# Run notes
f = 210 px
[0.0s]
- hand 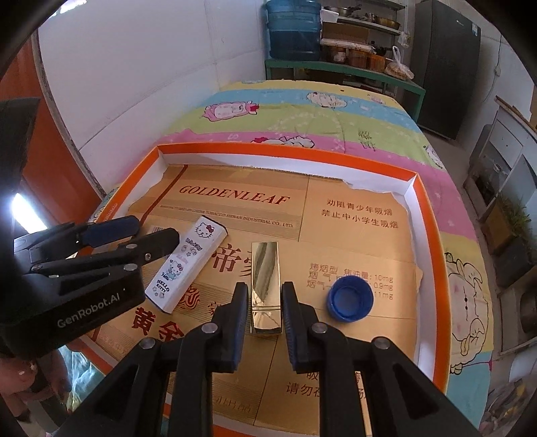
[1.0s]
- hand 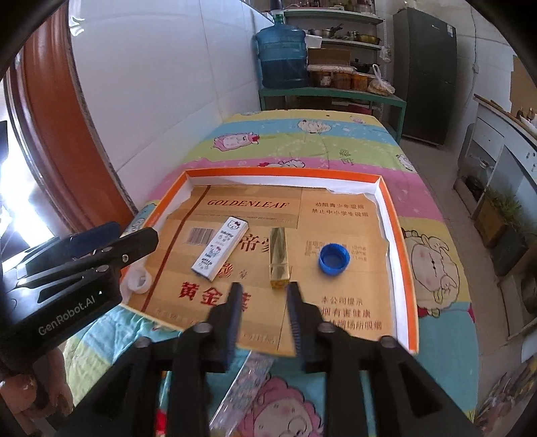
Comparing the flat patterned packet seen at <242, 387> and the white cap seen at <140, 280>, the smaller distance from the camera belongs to the flat patterned packet.
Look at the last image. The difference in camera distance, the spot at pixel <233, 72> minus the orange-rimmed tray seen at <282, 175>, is thirty-three centimetres.
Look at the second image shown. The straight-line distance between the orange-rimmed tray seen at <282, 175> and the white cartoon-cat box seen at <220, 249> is fourteen centimetres.
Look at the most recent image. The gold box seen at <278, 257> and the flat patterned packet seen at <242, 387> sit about twelve centimetres from each other.
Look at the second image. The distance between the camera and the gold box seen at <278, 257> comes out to twenty centimetres.
